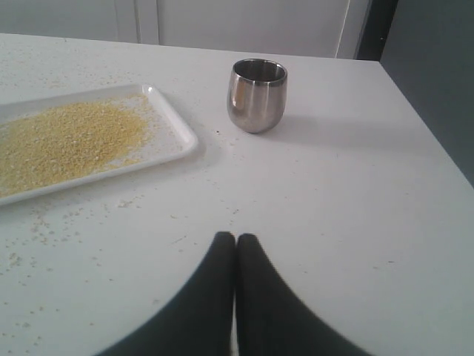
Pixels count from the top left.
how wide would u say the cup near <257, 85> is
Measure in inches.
2.8 inches
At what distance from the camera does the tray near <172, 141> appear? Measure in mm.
447 millimetres
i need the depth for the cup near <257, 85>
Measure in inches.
16.5 inches
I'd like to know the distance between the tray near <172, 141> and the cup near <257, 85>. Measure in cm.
12.3 centimetres
